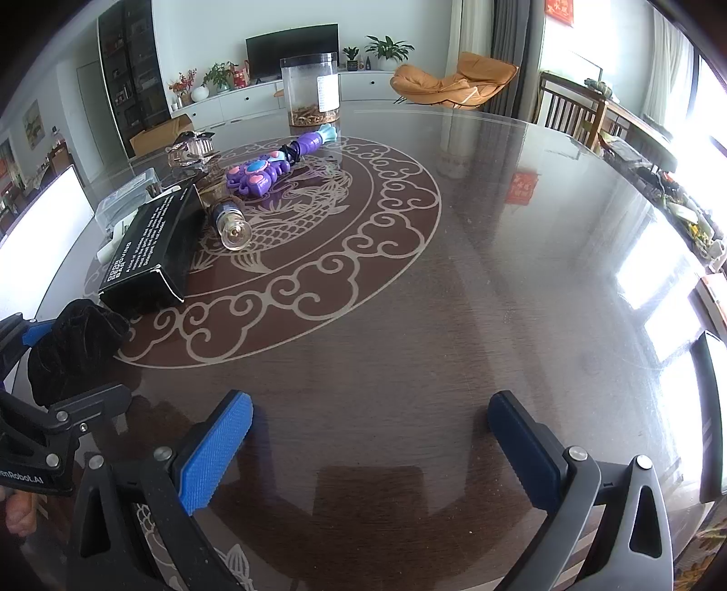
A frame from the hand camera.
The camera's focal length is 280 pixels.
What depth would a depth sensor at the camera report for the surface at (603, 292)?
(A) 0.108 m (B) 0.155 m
(B)

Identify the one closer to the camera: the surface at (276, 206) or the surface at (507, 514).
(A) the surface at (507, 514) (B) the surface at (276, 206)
(A)

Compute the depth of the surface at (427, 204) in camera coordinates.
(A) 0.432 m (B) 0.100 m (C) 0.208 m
(C)

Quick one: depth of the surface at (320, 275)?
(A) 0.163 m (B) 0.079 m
(A)

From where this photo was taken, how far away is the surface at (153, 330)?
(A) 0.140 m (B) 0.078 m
(A)

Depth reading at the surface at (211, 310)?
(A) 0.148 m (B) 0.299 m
(A)

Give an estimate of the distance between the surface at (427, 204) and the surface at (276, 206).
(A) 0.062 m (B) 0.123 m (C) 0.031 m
(B)

